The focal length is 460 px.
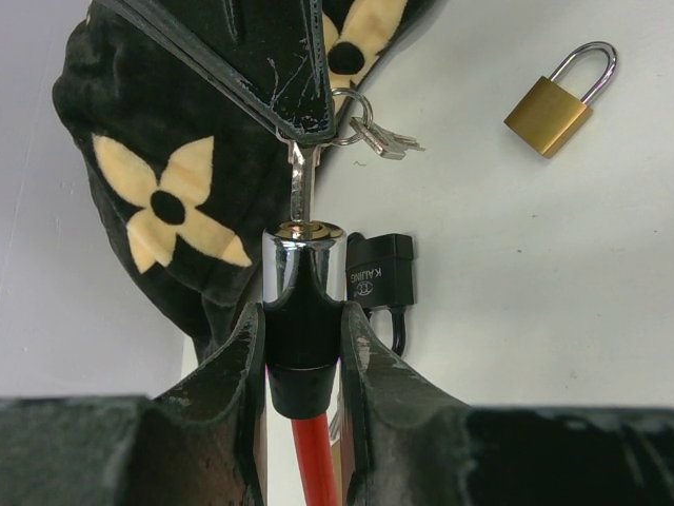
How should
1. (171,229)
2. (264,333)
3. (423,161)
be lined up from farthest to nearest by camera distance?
1. (171,229)
2. (423,161)
3. (264,333)

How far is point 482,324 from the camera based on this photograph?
0.887 feet

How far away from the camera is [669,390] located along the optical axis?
196 mm

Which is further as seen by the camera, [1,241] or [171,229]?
[1,241]

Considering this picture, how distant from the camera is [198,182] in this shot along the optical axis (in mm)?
388

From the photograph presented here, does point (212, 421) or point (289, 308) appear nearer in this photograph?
point (212, 421)

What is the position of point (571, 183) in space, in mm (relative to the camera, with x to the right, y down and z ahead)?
(122, -36, 244)

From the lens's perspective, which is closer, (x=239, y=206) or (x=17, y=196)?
(x=239, y=206)

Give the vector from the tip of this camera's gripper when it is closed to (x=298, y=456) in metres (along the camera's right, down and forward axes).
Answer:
(-0.004, 0.053, 0.011)

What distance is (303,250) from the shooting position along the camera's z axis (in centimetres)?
12.3

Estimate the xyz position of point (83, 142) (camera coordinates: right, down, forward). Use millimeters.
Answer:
(-234, -101, 406)

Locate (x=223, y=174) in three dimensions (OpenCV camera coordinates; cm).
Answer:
(-9.8, -6.8, 38.8)

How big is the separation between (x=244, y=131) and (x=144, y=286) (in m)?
0.20

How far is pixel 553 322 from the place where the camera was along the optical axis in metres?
0.24

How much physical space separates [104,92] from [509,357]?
373 mm

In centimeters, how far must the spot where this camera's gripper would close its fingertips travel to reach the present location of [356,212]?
24.2

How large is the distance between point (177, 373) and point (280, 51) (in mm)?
636

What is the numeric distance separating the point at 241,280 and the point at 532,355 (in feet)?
0.93

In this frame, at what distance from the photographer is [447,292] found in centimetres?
29.5

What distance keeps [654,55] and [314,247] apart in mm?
208

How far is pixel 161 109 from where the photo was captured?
368 mm

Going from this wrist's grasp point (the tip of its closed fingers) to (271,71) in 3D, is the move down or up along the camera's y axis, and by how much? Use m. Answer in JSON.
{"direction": "up", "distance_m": 0.070}

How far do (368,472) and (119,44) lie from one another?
40.2 centimetres

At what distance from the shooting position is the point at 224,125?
375 mm

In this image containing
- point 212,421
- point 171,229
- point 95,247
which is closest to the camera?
point 212,421

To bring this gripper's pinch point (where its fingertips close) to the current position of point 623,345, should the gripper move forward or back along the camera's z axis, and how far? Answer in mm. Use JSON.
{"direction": "forward", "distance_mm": 62}

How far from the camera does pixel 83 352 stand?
23.68 inches
